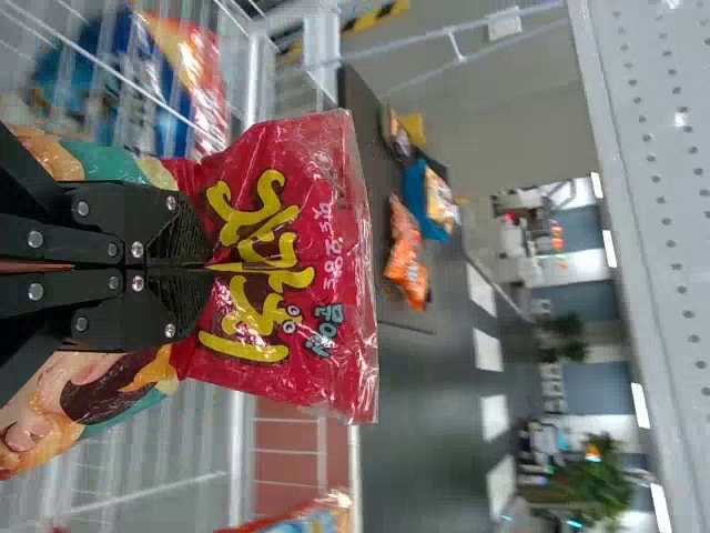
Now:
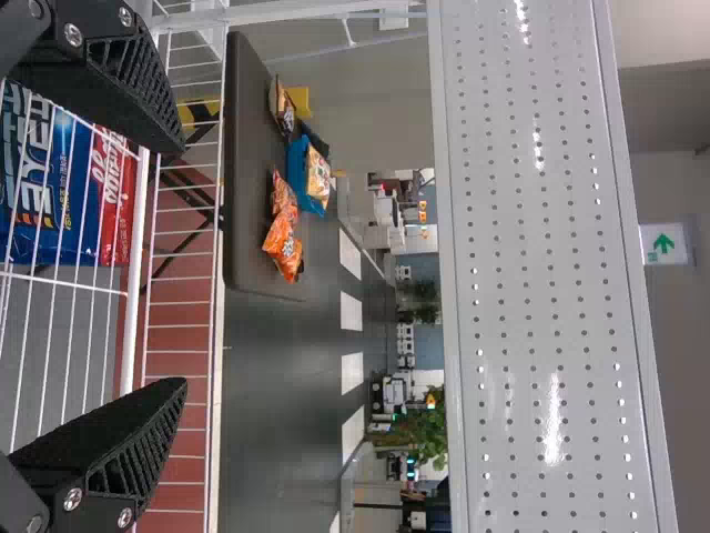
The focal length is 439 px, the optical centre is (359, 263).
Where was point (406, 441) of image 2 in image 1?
[566, 498]
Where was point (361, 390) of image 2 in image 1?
[505, 437]
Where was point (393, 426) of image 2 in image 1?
[548, 480]
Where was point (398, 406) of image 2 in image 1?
[552, 457]
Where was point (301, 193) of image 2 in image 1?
[422, 217]
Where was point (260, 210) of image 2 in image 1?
[379, 236]
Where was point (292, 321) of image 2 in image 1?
[425, 361]
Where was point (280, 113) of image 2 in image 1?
[393, 137]
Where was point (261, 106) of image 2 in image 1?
[374, 132]
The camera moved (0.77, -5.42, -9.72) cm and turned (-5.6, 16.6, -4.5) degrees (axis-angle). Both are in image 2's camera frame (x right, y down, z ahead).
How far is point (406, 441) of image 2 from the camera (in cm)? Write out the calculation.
Same point in image 1: (566, 498)
Lens distortion: small
Without the rotation = (566, 498) rotated by (5.6, -16.6, 4.5) degrees = (406, 438)
Disparity in y = 438 − 441 = -3 px, too small to triangulate
Depth by eye ≈ 747.6 cm
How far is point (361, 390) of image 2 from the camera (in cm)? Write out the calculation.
Same point in image 1: (505, 437)
Lens distortion: small
Without the rotation = (505, 437) rotated by (5.6, -16.6, 4.5) degrees = (359, 387)
Disparity in y = 387 − 390 = -3 px, too small to triangulate
Depth by eye ≈ 697.7 cm
